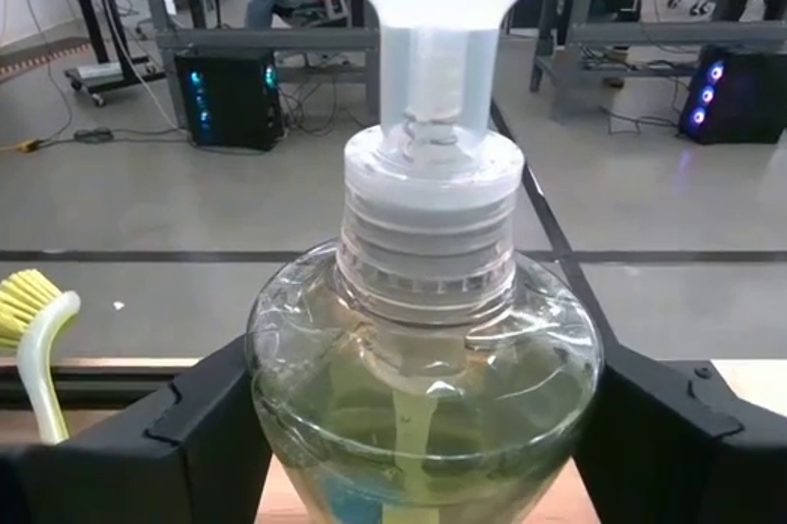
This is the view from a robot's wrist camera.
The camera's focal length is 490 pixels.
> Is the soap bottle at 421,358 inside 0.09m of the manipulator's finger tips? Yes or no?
Yes
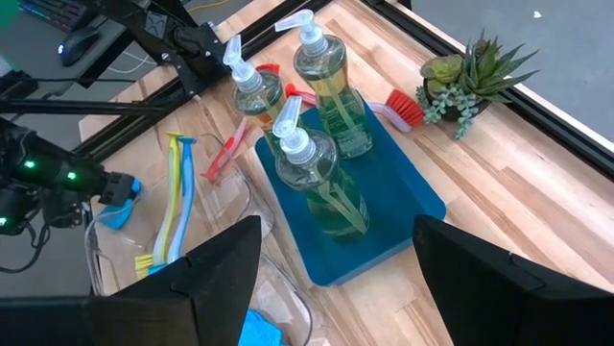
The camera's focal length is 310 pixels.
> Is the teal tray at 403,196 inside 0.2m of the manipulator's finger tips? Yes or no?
No
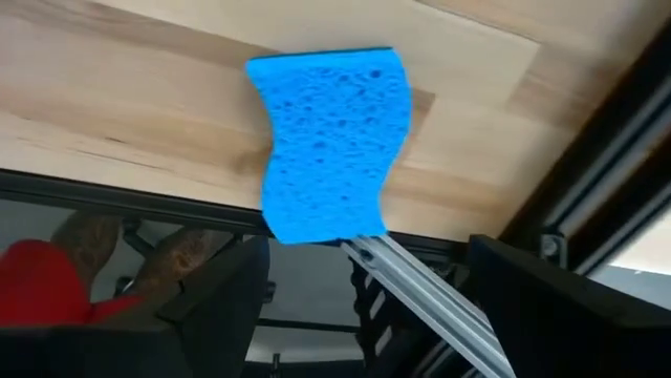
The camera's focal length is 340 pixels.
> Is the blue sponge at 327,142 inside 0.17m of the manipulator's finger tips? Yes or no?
Yes
